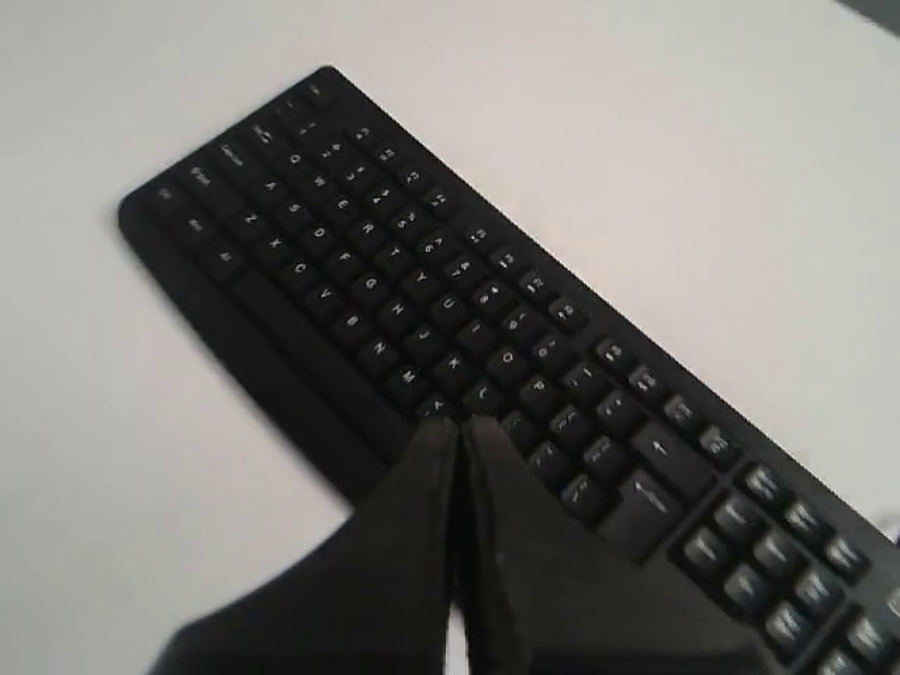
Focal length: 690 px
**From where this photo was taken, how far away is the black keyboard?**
31.8 centimeters

